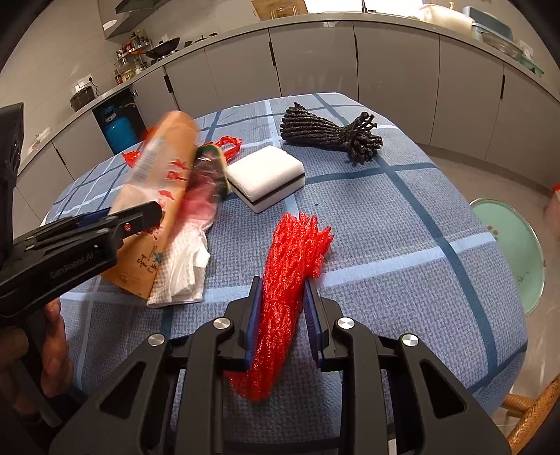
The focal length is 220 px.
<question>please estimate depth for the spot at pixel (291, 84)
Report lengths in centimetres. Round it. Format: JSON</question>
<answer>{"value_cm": 98}</answer>
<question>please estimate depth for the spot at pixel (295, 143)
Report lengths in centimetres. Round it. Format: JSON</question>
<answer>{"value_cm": 26}</answer>
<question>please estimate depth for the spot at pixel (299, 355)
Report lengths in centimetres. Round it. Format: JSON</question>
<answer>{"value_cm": 10}</answer>
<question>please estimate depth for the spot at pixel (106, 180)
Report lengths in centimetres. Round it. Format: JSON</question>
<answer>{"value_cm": 34}</answer>
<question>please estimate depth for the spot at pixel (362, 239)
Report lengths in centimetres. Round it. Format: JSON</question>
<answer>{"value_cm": 15}</answer>
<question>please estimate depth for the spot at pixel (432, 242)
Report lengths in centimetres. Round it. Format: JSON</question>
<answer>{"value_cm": 13}</answer>
